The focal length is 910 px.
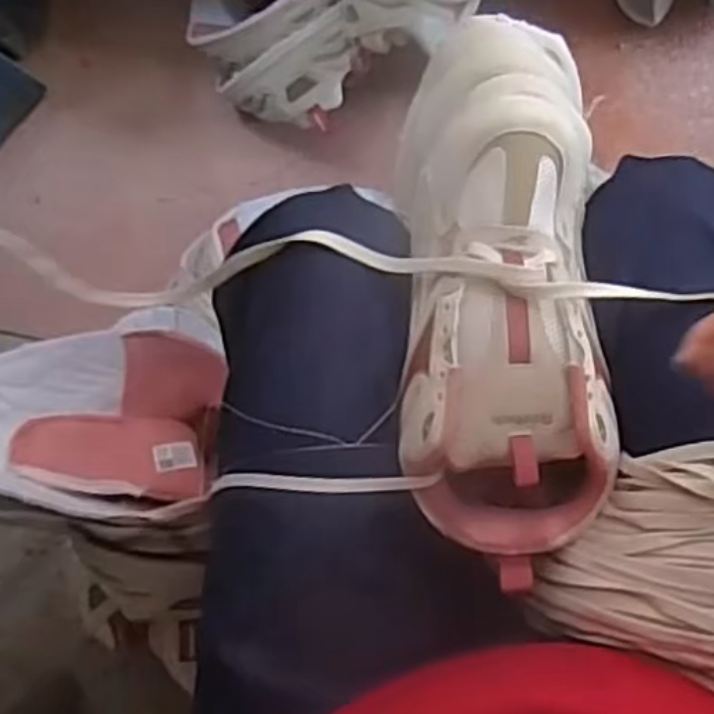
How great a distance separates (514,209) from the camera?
1.446 ft

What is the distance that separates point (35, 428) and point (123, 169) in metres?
0.457

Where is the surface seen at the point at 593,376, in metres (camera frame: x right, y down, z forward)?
(0.117, 0.009, 0.436)

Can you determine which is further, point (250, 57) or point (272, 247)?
point (250, 57)

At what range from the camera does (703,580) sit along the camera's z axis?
413 millimetres

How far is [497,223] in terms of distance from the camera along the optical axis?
0.441 meters

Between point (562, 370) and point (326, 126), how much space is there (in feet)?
1.817

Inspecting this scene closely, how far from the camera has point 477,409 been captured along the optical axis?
0.427m

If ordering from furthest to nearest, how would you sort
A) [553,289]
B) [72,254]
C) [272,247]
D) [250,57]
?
1. [72,254]
2. [250,57]
3. [272,247]
4. [553,289]

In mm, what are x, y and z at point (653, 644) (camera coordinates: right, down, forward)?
(141, 136, 420)

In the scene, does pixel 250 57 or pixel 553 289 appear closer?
pixel 553 289

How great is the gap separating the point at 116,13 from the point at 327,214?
2.033ft

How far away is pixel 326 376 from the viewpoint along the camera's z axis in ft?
1.512

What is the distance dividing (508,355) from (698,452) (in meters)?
0.106

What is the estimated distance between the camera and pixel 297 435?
0.462 metres

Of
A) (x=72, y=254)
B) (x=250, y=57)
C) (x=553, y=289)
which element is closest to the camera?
(x=553, y=289)

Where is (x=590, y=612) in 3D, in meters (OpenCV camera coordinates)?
(0.117, 0.127, 0.446)

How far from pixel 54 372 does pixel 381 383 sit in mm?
279

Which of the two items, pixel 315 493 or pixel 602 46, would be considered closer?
pixel 315 493

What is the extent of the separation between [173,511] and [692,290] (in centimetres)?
32.2

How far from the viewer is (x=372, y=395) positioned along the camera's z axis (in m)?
0.463

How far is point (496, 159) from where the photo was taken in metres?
0.442

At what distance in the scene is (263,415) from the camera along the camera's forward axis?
47.8cm
